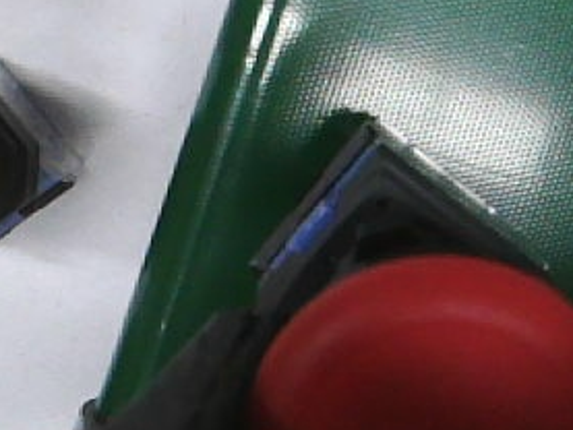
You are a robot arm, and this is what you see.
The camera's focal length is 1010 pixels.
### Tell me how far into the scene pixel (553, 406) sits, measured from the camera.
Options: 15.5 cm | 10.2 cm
10.2 cm

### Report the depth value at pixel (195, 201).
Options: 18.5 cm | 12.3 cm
18.5 cm

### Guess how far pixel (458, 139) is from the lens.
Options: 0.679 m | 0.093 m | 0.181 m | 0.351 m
0.181 m

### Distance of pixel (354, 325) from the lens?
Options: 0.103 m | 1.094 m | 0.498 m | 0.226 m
0.103 m

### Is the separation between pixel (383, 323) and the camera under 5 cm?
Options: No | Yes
No

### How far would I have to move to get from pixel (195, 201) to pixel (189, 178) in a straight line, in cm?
0.5 cm

